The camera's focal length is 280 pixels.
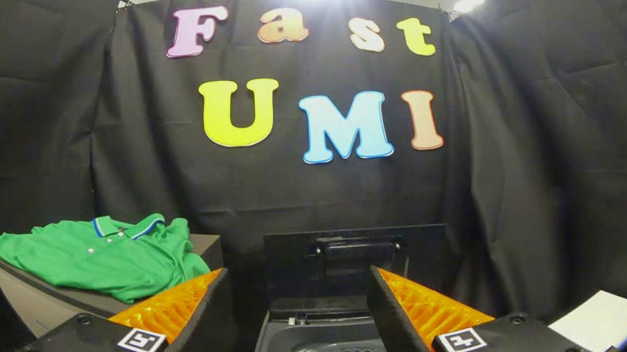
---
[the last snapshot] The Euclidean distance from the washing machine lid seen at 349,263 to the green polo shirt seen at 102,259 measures 42.1 cm.
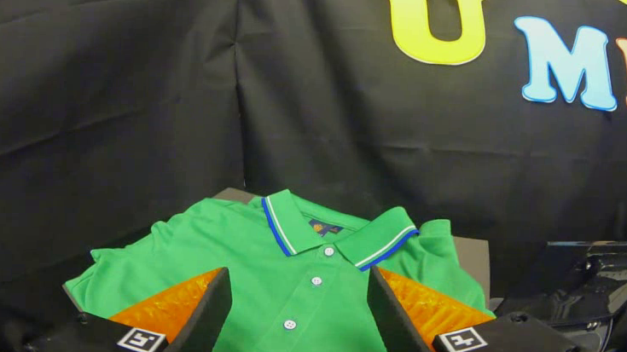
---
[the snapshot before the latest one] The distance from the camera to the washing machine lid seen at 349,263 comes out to 50.3 cm.
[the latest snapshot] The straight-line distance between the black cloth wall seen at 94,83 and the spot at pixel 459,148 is 102.9 cm.
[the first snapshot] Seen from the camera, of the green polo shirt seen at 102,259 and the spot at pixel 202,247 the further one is the spot at pixel 202,247.
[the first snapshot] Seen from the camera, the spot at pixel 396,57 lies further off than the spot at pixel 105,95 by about 25.2 cm.
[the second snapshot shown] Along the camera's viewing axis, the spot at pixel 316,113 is 85.8 cm out.
